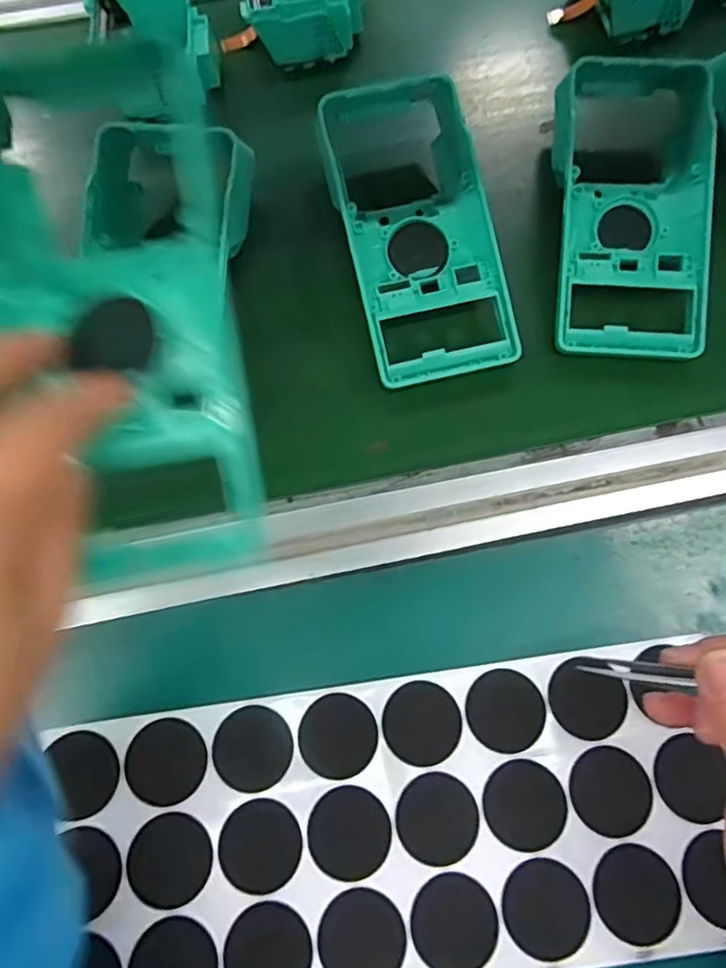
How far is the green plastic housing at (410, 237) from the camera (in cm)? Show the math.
Opposite edges: (380, 83), (454, 377)
Actual size: about 17.2 cm
Size in pixels = sqrt((454 - 380)^2 + (377 - 83)^2) = 303 px
Focal length: about 600 px
Distance from the camera = focal length * actual size / size in pixels = 600 * 17.2 / 303 = 34.1 cm
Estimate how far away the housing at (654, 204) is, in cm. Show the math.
Opposite edges: (637, 57), (624, 358)
Actual size: about 16.9 cm
Size in pixels = sqrt((637 - 624)^2 + (358 - 57)^2) = 301 px
Distance from the camera = focal length * actual size / size in pixels = 600 * 16.9 / 301 = 33.7 cm
